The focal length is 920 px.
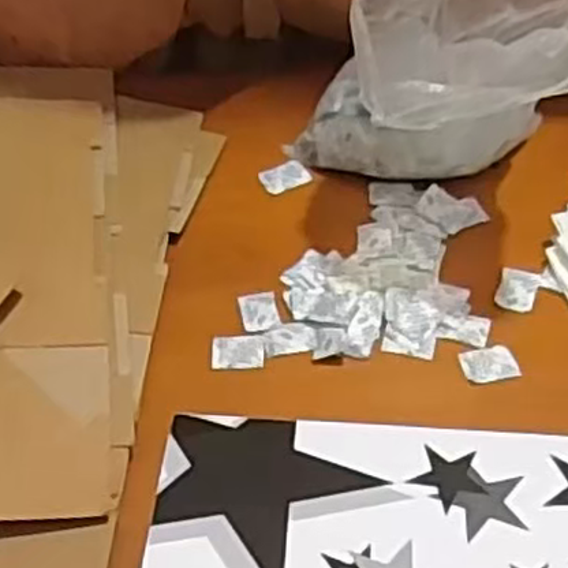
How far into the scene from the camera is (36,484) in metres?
0.610

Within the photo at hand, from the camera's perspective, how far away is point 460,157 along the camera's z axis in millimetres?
812

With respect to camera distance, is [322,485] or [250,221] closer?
[322,485]

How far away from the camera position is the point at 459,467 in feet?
1.750

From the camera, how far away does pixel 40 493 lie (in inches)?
23.89

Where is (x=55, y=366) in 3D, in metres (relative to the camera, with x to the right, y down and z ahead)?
(-0.166, 0.060, 0.660)

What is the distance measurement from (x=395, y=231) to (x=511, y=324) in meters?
0.127

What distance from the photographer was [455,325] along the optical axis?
2.381ft

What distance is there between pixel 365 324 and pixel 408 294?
4.7cm

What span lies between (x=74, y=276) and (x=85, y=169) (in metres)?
0.120

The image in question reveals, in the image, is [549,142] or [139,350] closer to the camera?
[139,350]

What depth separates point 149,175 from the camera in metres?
0.810

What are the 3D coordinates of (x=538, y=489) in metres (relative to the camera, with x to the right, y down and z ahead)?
(0.143, 0.116, 0.520)

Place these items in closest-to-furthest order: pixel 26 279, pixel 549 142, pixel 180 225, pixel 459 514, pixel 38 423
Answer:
pixel 459 514
pixel 38 423
pixel 26 279
pixel 180 225
pixel 549 142

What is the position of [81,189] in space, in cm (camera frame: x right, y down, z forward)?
(-17.0, -7.9, 77.3)

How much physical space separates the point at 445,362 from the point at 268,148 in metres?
0.275

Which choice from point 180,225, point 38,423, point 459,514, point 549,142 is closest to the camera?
point 459,514

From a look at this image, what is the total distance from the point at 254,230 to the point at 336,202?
0.258 ft

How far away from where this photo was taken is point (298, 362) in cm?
70.8

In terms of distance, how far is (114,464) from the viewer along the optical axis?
0.630 m

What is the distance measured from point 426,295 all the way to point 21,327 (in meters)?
0.315

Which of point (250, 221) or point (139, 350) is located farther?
point (250, 221)

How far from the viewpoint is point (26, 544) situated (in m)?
0.592
